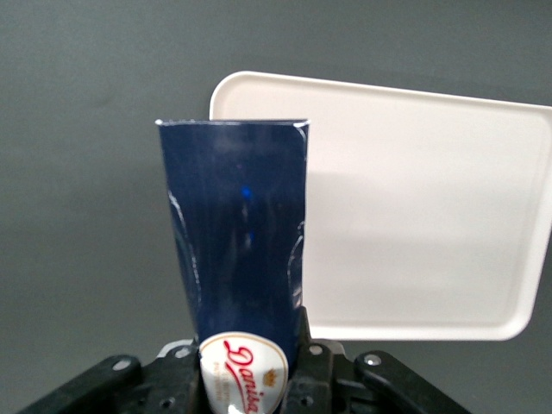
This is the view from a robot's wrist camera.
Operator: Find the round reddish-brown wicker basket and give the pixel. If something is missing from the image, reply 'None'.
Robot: None
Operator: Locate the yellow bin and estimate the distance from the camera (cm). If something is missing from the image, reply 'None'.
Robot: None
